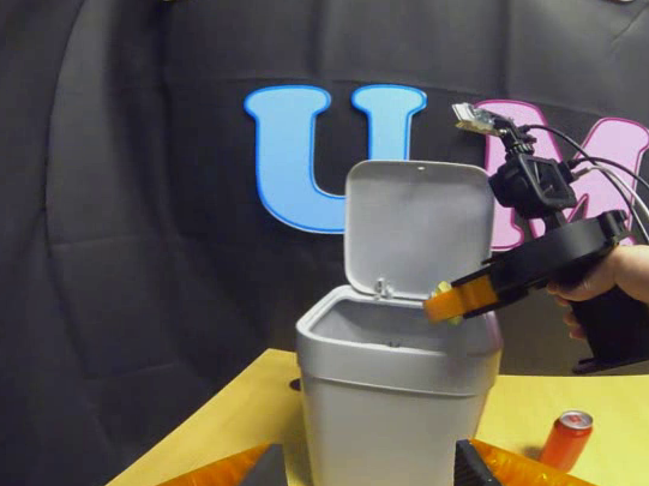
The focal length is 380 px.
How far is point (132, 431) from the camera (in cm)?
74.0
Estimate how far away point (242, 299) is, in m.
0.814
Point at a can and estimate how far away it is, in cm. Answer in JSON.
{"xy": [576, 424], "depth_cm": 44.7}
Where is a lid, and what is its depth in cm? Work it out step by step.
Position in the image: (415, 202)
Edges: (346, 225), (491, 234)
Span in pixels = √((491 - 346)² + (234 - 225)²) = 145 px
Actual span ≈ 18.7 cm
Distance from the camera = focal length · actual span / span in pixels = 380 · 18.7 / 145 = 49.0 cm
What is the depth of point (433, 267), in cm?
49.6
